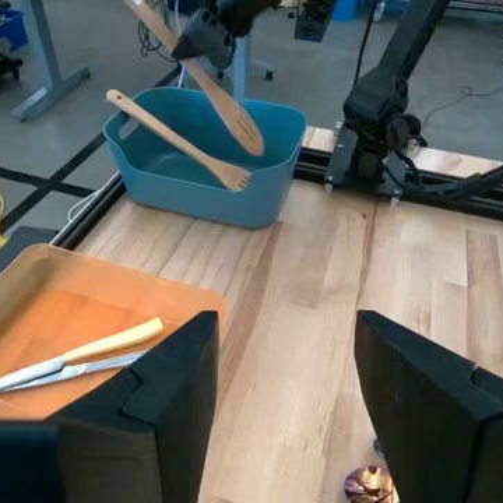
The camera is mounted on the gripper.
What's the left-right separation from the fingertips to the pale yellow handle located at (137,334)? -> left by 136 mm
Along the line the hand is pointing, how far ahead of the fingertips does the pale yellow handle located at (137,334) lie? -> 351 mm
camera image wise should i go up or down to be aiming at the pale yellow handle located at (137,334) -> down
